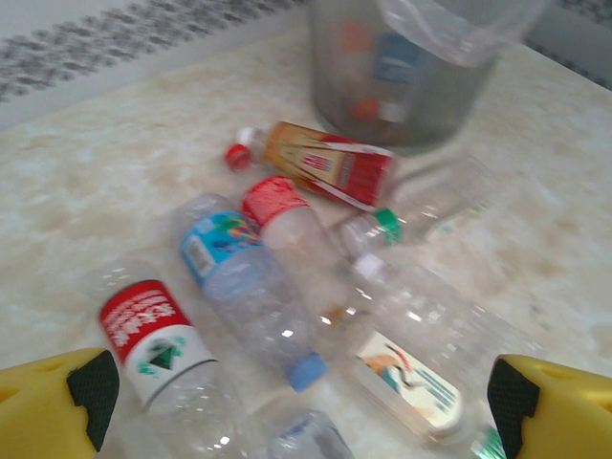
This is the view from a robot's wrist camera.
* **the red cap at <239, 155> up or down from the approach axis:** down
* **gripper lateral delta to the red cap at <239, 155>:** left: 0.071 m
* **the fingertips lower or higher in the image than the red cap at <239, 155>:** lower
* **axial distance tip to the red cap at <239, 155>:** 0.349 m
